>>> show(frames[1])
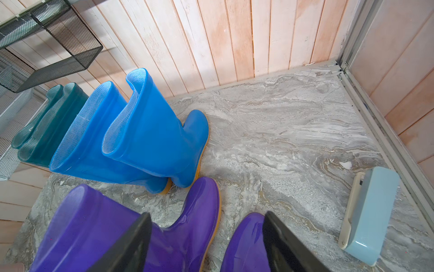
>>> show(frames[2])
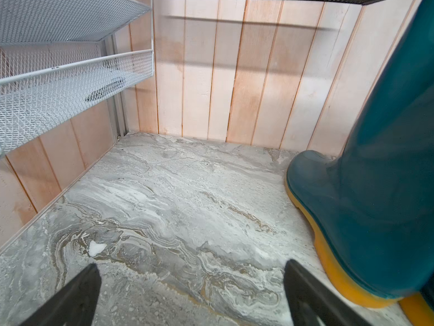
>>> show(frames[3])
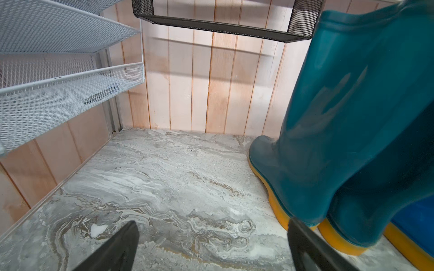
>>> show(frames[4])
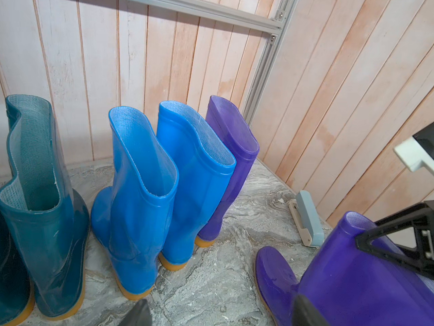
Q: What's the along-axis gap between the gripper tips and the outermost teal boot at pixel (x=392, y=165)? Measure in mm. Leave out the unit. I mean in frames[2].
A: 76
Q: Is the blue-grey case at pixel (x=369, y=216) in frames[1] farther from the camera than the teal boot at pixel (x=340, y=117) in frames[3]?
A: yep
